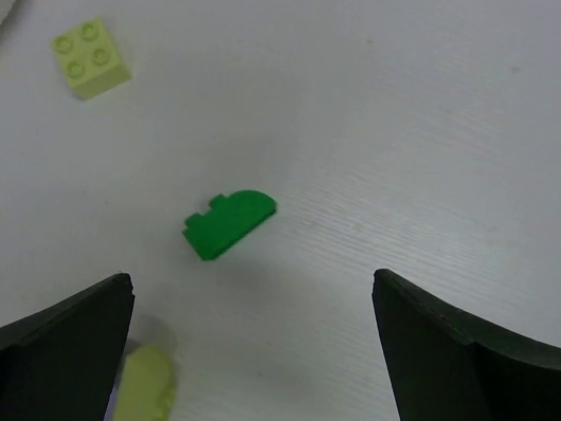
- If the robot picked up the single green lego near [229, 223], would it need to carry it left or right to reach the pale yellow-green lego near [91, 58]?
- Left
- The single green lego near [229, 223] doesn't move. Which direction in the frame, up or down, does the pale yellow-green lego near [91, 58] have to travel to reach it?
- Down
